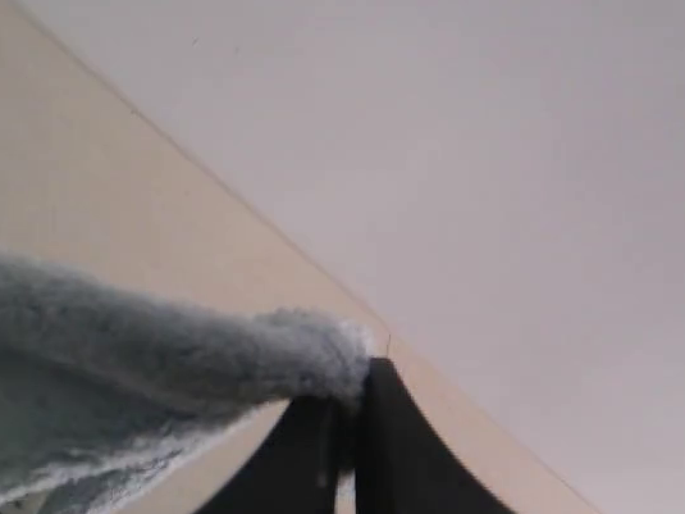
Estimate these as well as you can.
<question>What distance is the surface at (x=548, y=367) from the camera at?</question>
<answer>27.9 in.</answer>
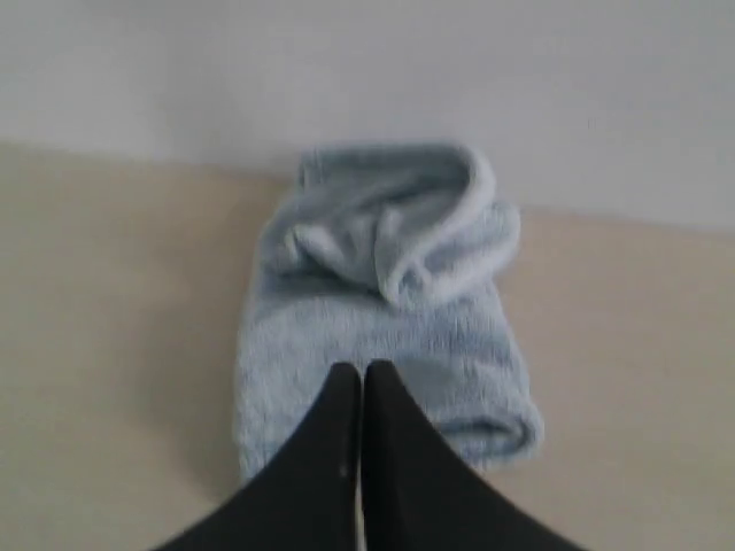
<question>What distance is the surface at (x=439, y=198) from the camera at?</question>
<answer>16.5 in.</answer>
